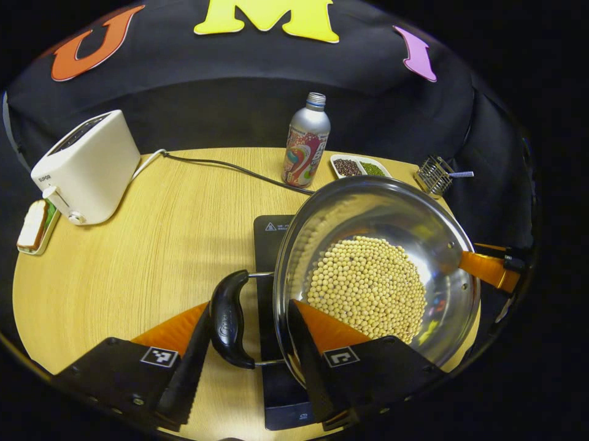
Question: what depth is the surface at x=106, y=131 at
Answer: Roughly 6.7 inches.

Question: From the surface at x=192, y=102, how far is the surface at x=348, y=179?
Answer: Roughly 15.2 inches.

Question: Work out how far the surface at x=224, y=155 is from the surface at x=329, y=269.
Answer: Roughly 13.1 inches.

Question: How far off is the surface at x=329, y=269 from whoever took this picture?
Answer: Roughly 8.2 inches.

Question: The surface at x=205, y=243 vs the surface at x=348, y=179: is the first one nearer the camera? (Y/N)
Answer: N.

Question: depth of the surface at x=224, y=155
Answer: Roughly 14.9 inches.

Question: Depth reading at the surface at x=264, y=165?
Answer: Roughly 14.8 inches.

